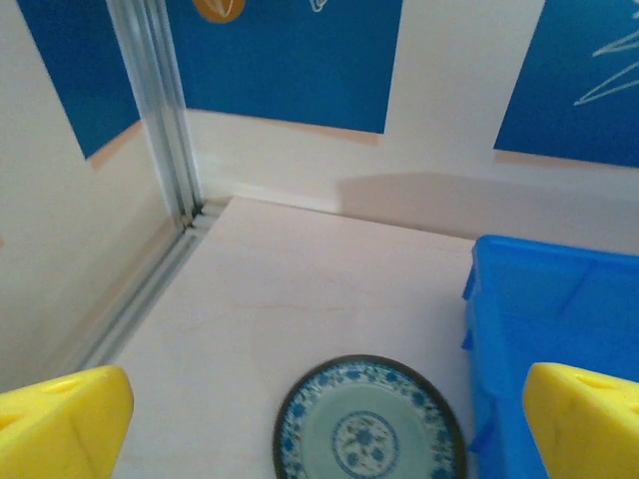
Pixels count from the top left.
Prompt: Which is the more faraway one, the teal plate located at (369,429) or the spot at pixel (381,66)?
Response: the spot at pixel (381,66)

Prompt: Which object lies further away from the lens, the spot at pixel (475,128) or the spot at pixel (231,235)?
Response: the spot at pixel (231,235)

Prompt: Depth estimate for the spot at pixel (199,228), please. Report lengths in cm.
Response: 54.7 centimeters

Prompt: The spot at pixel (475,128) is how far from the spot at pixel (199,228) (cm)?
Response: 37.5 centimeters

Prompt: Could you estimate how far the spot at pixel (475,68) is from the camera (cm)?
Response: 39.2 centimeters

Prompt: Tell me the distance from the viewpoint to the spot at pixel (59,122). Report lengths in cm.
Response: 35.3 centimeters

